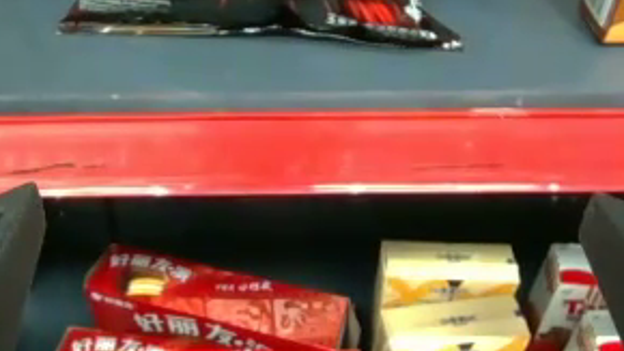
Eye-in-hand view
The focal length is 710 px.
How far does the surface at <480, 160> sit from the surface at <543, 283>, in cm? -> Around 37.9 centimetres.
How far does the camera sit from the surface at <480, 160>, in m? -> Around 0.385 metres.
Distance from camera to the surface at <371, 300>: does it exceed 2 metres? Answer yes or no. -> No.
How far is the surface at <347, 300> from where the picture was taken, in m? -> Around 0.670 metres.
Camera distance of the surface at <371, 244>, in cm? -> Around 79.3 centimetres.
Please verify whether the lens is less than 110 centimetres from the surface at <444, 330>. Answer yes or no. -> Yes.
